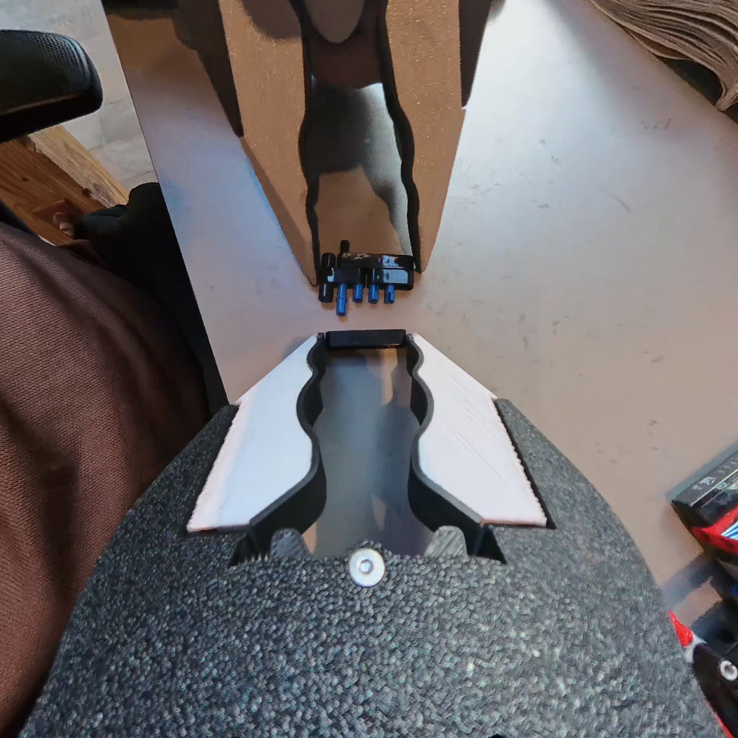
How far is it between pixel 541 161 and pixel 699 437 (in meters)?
0.162

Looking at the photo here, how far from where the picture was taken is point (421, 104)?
11.5 centimetres

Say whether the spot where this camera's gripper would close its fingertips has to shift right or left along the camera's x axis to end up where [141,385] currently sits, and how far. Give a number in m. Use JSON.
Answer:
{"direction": "left", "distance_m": 0.130}

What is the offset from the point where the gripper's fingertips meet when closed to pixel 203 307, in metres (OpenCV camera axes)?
(-0.085, -0.018, 0.007)

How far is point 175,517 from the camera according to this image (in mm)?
63

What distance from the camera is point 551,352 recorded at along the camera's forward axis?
15.3 centimetres

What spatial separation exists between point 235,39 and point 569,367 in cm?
18.4

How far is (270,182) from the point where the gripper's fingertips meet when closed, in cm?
7.8

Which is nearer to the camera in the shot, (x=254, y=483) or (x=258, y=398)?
(x=254, y=483)

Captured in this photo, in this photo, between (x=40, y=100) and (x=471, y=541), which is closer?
(x=471, y=541)

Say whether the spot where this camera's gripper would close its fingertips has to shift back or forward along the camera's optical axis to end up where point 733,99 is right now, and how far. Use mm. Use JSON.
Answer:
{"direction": "forward", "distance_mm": 19}

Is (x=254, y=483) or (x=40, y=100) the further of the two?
(x=40, y=100)

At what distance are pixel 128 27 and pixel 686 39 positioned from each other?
0.338 meters

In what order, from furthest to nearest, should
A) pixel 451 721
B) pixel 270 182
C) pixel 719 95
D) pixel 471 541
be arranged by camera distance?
1. pixel 719 95
2. pixel 270 182
3. pixel 471 541
4. pixel 451 721

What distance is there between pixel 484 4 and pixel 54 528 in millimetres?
255

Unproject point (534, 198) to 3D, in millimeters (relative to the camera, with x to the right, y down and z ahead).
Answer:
(91, -94, 171)

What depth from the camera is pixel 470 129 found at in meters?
0.181

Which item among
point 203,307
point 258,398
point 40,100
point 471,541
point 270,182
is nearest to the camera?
point 471,541

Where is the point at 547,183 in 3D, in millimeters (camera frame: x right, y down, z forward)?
(100, -103, 172)

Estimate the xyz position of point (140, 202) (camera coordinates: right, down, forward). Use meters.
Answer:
(-0.223, -0.163, 0.303)

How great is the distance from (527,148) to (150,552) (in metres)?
0.239

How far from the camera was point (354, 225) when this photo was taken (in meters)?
0.169

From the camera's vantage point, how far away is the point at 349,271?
6.11 inches

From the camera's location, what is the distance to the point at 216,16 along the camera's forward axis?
98 millimetres

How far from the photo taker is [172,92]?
190 mm

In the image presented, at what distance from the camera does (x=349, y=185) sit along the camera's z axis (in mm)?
174

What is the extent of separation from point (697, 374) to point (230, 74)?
0.766 feet
